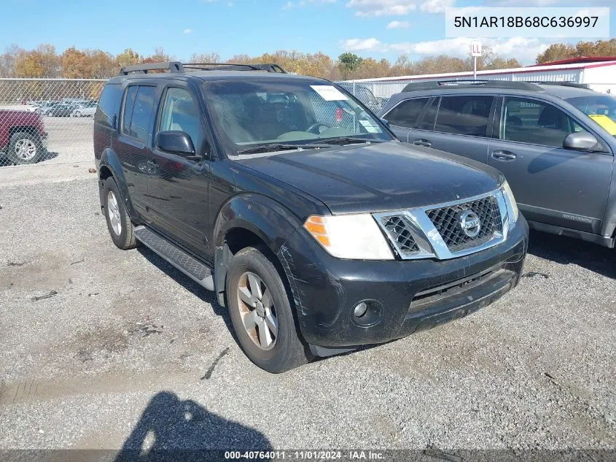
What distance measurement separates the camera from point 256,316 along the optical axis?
3346mm

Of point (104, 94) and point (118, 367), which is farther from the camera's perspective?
point (104, 94)

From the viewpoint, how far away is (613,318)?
13.3 ft

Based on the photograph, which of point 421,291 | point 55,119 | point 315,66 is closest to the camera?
point 421,291

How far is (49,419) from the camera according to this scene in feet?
9.80

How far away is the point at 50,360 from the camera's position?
3635mm

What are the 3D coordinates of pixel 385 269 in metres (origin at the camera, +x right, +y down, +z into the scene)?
(0.41, 0.21, 2.78)

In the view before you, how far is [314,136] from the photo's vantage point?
410 centimetres

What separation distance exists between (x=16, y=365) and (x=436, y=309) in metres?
2.85

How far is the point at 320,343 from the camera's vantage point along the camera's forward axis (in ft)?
9.50

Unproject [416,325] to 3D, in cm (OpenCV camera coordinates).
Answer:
(61, 53, 294)

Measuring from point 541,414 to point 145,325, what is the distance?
289 centimetres

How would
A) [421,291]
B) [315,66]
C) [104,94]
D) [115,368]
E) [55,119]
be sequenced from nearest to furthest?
[421,291] < [115,368] < [104,94] < [55,119] < [315,66]

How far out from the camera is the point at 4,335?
402cm

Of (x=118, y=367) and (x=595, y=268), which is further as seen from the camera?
(x=595, y=268)

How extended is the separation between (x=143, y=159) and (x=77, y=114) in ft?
57.4

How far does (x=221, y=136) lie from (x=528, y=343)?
8.66ft

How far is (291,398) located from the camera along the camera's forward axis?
313cm

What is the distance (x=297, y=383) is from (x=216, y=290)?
36.3 inches

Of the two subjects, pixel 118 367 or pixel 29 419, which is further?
pixel 118 367

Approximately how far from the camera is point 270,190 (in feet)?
10.3

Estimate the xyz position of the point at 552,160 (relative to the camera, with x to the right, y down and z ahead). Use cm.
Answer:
(240, -69, 512)

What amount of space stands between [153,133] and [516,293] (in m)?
3.49
